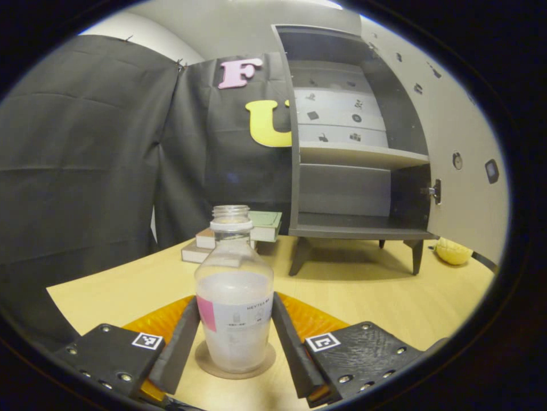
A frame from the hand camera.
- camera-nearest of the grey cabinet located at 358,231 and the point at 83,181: The grey cabinet located at 358,231.
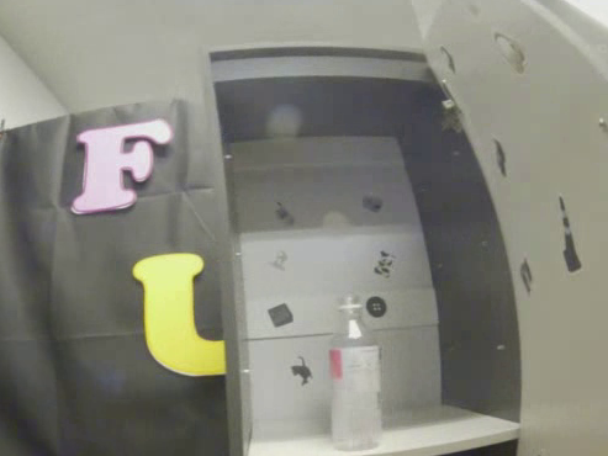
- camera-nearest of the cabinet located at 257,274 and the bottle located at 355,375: The bottle.
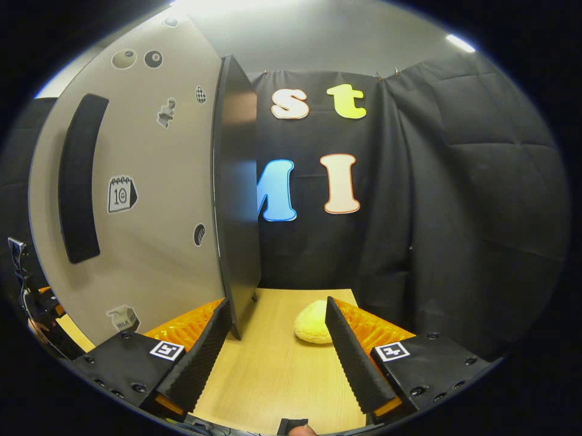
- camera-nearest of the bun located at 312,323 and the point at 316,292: The bun located at 312,323.
